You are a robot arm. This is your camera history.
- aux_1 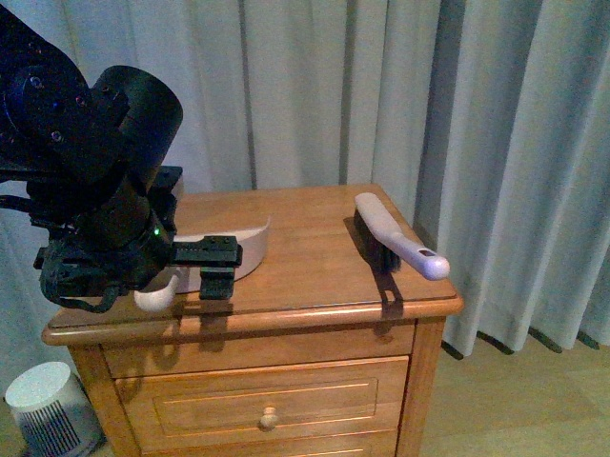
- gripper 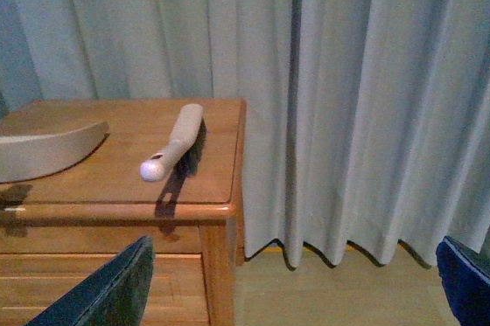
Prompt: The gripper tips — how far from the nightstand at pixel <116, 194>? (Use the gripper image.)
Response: Roughly 42.6 cm

